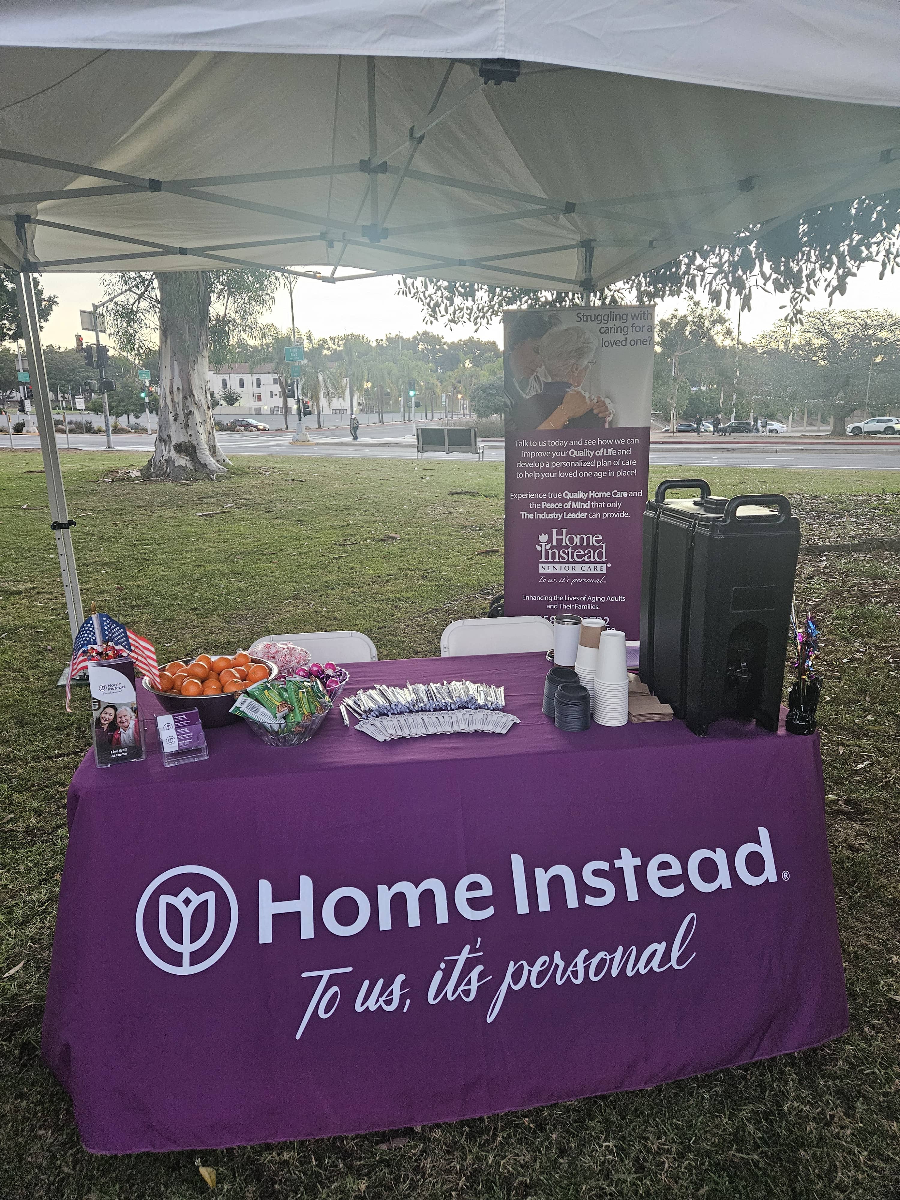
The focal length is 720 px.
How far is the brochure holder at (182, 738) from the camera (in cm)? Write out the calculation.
Edges: (177, 713), (186, 763)
Physical size ≈ 12.6 cm
Size in the image = √((186 - 177)² + (763 - 713)²) = 51 px
Depth = focal length × physical size / size in the image = 720 × 12.6 / 51 = 177.9 cm
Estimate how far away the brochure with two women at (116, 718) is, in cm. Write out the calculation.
Edges: (110, 660), (121, 762)
Physical size ≈ 24.9 cm
Size in the image = √((121 - 110)² + (762 - 660)²) = 103 px
Depth = focal length × physical size / size in the image = 720 × 24.9 / 103 = 174.1 cm
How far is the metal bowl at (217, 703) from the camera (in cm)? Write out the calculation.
Edges: (143, 687), (276, 670)
Physical size ≈ 36.6 cm
Size in the image = √((276 - 143)² + (687 - 670)²) = 134 px
Depth = focal length × physical size / size in the image = 720 × 36.6 / 134 = 196.7 cm
